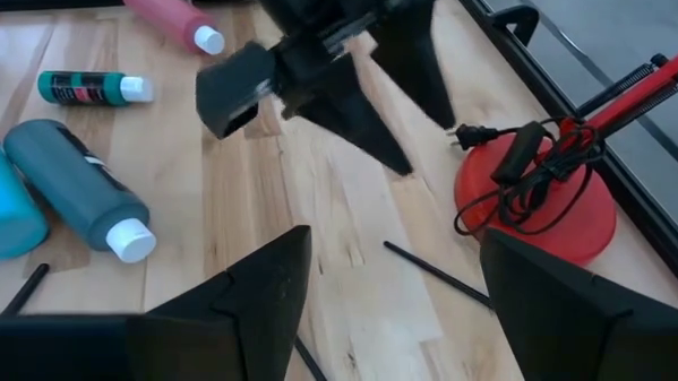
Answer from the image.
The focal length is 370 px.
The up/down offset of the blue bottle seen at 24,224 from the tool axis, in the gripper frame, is 7 centimeters down.
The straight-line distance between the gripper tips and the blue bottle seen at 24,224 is 32 centimeters.
